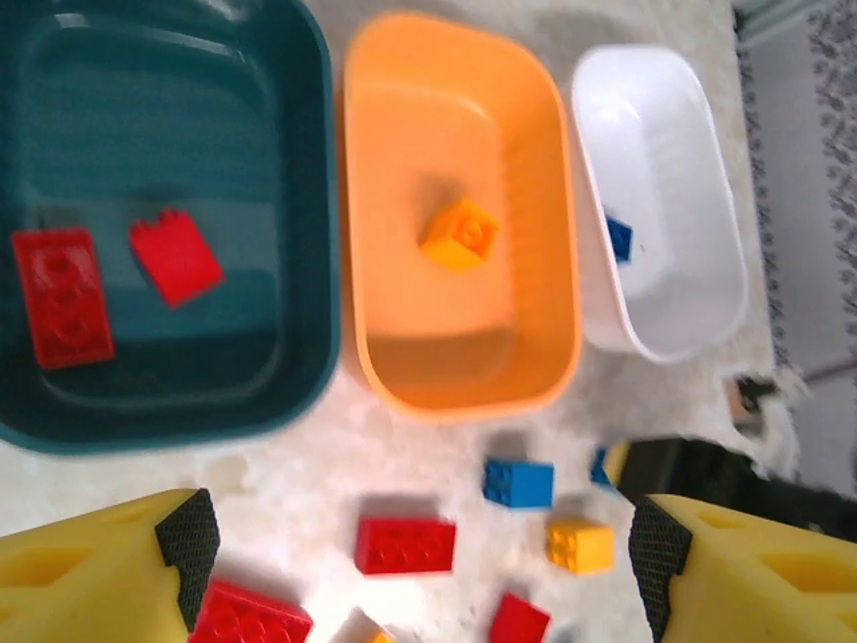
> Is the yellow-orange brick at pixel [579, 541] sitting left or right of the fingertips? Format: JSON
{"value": "right"}
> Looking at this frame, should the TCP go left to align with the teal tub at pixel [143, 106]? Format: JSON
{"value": true}
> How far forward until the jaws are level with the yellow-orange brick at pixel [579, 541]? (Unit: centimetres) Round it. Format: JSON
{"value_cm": 21}
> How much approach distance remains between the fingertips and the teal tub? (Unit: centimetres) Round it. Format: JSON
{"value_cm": 25}
